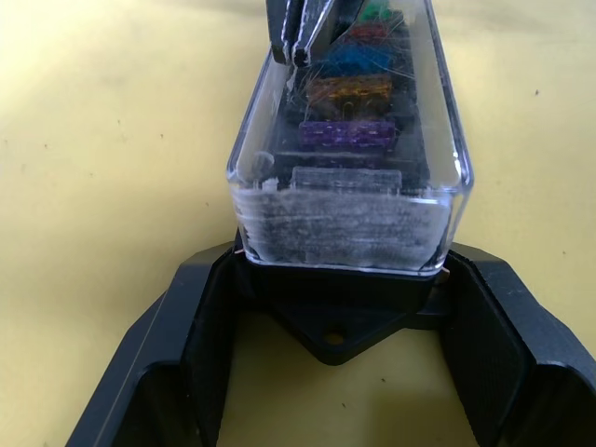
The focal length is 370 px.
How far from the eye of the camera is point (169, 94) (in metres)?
0.150

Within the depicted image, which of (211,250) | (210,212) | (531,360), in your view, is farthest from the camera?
(210,212)

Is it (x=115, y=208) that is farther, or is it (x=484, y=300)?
(x=115, y=208)

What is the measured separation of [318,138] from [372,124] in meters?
0.012

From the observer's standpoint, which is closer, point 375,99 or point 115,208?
point 375,99

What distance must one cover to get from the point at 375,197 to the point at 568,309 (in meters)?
0.067

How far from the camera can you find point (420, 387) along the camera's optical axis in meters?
0.080

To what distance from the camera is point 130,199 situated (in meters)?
0.115

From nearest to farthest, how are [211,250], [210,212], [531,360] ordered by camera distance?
[531,360]
[211,250]
[210,212]

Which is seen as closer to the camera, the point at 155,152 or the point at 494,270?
the point at 494,270

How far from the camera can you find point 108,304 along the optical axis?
0.094m

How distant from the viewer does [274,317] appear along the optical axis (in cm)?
8.6

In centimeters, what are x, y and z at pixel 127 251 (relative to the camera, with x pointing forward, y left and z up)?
(10.3, 4.8, -0.9)

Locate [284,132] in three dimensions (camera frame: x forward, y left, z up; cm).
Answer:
(7.5, 0.3, 1.8)

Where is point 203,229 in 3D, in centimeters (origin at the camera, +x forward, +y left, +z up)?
(10.5, 2.7, -0.2)

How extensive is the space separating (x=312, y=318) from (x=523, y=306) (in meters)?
0.039

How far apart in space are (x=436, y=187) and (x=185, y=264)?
0.161 ft

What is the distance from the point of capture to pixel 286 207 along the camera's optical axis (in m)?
0.064

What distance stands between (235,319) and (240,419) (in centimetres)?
2.0

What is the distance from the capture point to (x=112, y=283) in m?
0.097

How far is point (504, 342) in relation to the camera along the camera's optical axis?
61 mm

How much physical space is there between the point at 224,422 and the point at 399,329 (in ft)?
0.139

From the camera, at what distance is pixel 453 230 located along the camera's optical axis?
6.4 centimetres
